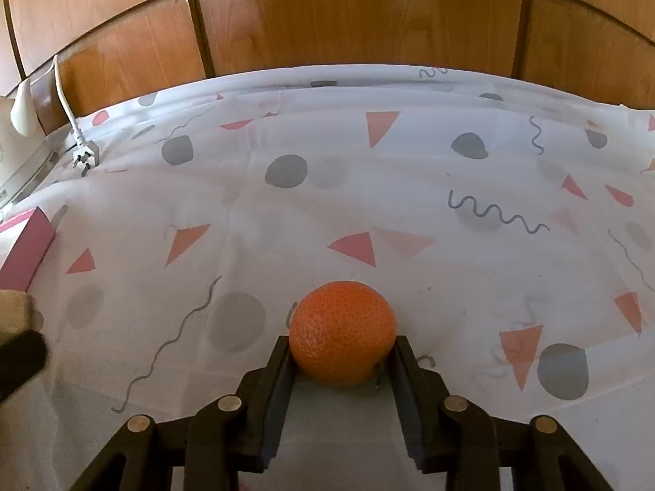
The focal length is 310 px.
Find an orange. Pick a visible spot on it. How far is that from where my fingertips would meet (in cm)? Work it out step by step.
Where the fingertips would meet: pixel (342, 346), depth ≈ 12.9 cm
Orange: pixel (343, 324), depth ≈ 9.9 cm
Forward = object depth − fingertip depth = 9.9 − 12.9 = -3.0 cm
Right of the fingertips ≈ 0.0 cm
Down from the fingertips ≈ -1.6 cm
Straight-line distance = √(forward² + right² + down²) = √((-3.0)² + 0.0² + (-1.6)²) = 3.4 cm
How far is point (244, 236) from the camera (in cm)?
17.2
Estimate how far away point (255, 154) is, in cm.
21.6
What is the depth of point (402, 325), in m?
0.131
